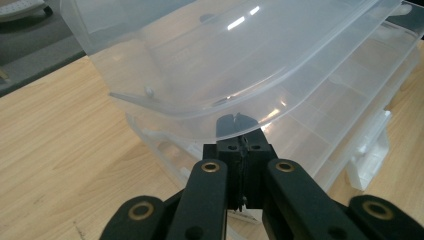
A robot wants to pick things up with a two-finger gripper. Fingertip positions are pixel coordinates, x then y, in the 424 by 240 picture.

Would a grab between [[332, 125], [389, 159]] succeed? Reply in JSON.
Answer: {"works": true}

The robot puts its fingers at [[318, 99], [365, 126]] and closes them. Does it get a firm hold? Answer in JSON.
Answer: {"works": false, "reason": "finger_hits_object"}

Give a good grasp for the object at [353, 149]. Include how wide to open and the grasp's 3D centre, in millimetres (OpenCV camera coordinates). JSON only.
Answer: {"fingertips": [[336, 128], [389, 163]], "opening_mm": 57, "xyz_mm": [156, 26, 225]}

